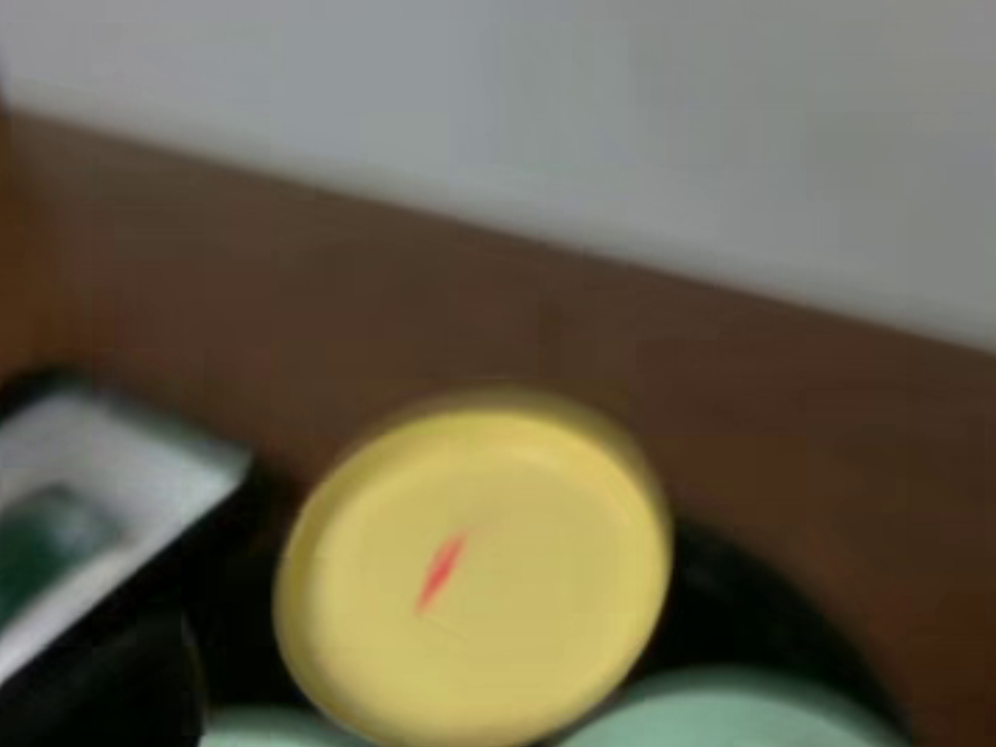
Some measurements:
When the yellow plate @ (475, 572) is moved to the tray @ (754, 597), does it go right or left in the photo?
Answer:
right
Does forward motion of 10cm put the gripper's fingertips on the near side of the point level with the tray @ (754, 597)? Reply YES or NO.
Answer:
YES
